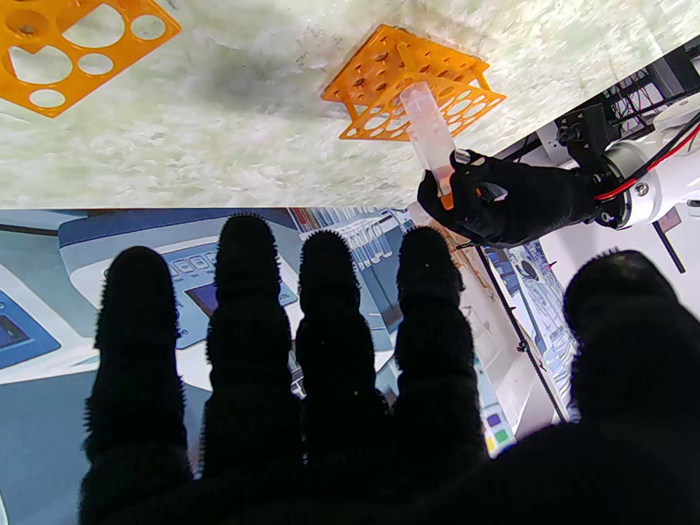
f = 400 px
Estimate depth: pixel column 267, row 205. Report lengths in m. 0.652 m
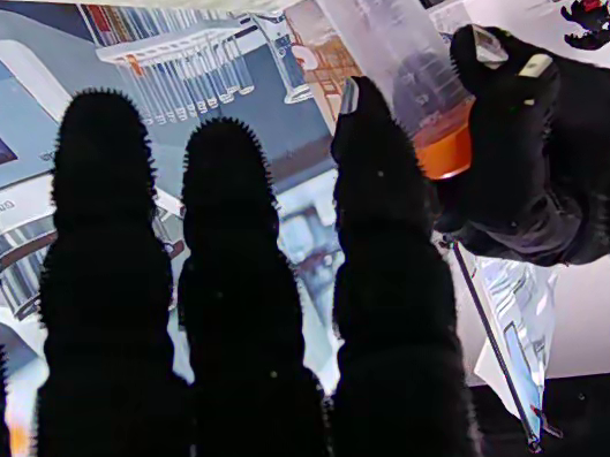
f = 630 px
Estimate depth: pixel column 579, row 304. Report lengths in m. 3.460 m
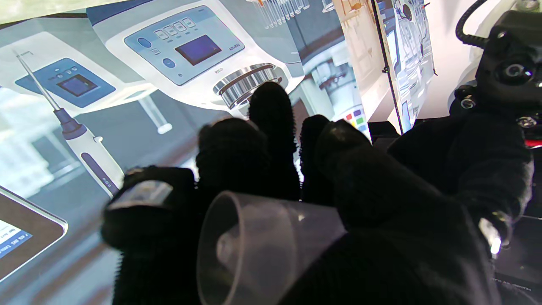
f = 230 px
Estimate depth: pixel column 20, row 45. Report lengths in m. 0.429 m
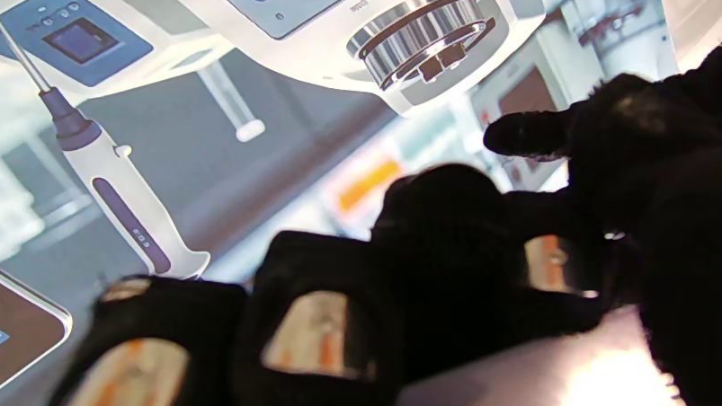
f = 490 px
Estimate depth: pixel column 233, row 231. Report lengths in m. 0.603 m
